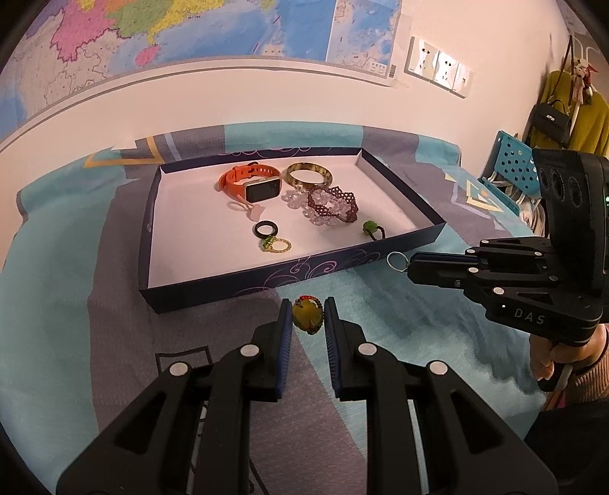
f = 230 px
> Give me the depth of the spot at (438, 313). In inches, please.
7.2 in
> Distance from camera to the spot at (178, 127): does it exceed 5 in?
yes
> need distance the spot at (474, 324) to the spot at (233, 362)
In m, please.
0.220 m
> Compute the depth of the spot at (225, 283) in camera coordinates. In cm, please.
15.3 cm
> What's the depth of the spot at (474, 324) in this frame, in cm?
17.6 cm
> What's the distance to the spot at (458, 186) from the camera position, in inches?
15.5 in
